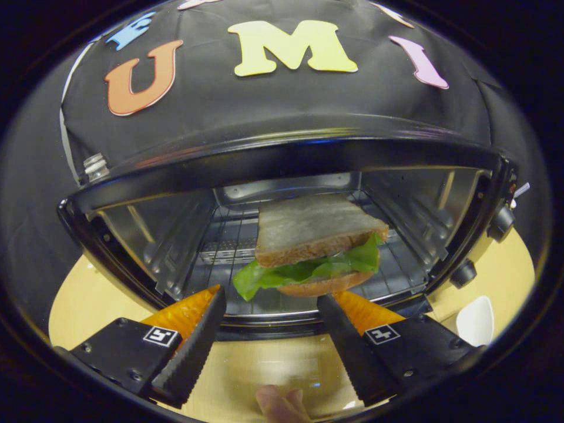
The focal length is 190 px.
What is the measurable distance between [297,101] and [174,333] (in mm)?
507

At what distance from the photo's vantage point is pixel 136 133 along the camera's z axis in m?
0.320

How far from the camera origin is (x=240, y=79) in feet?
1.089

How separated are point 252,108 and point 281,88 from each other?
98 millimetres

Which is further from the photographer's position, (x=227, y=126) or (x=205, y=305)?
(x=227, y=126)

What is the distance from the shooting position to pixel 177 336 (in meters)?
0.059

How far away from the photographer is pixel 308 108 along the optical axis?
0.402 m

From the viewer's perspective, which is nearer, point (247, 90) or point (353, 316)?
point (353, 316)

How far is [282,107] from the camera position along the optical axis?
1.281 ft

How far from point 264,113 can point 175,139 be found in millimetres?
217

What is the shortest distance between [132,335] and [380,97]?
0.654 meters

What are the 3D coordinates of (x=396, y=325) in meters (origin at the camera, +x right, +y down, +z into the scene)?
(0.064, 0.067, 0.068)

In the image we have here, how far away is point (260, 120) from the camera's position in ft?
1.274

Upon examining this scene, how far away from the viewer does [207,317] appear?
0.093 metres

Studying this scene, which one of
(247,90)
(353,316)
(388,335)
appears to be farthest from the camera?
(247,90)

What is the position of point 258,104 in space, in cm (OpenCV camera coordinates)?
(-4.7, -28.6, 37.3)

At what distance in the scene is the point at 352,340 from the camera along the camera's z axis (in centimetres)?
6.9

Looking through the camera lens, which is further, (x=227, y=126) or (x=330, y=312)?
(x=227, y=126)

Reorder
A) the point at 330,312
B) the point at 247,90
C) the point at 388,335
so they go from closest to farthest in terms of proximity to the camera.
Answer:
1. the point at 388,335
2. the point at 330,312
3. the point at 247,90

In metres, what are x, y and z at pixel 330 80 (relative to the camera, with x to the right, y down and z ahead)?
(0.139, -0.387, 0.368)

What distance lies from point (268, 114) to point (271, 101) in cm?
3.9

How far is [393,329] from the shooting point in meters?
0.065

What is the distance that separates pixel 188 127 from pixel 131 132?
0.532 feet
